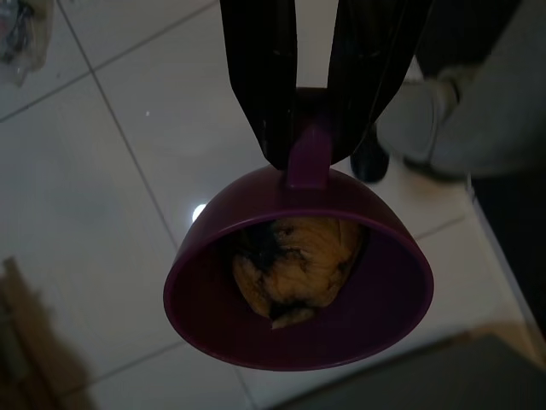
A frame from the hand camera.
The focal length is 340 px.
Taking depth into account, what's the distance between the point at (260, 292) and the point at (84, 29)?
28.2in
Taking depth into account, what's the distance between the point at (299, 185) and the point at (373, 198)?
1.0in
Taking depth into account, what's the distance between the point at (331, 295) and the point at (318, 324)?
1.2in
